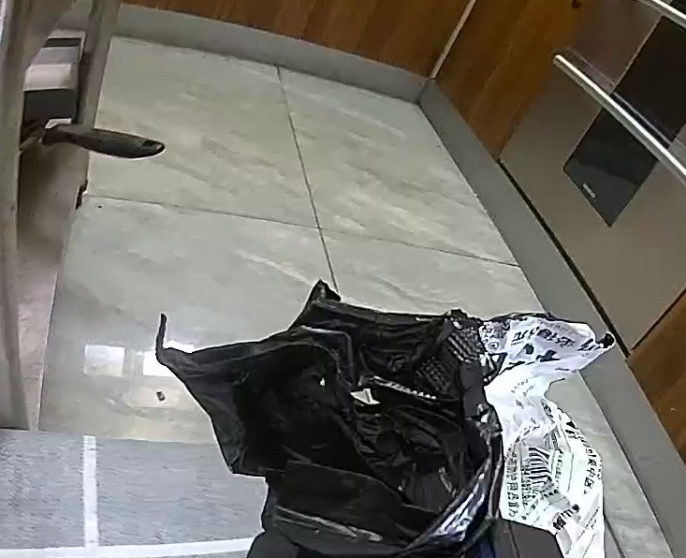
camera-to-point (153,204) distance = 0.887 m
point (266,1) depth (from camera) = 1.382 m
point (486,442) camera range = 0.093 m
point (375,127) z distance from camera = 1.446 m
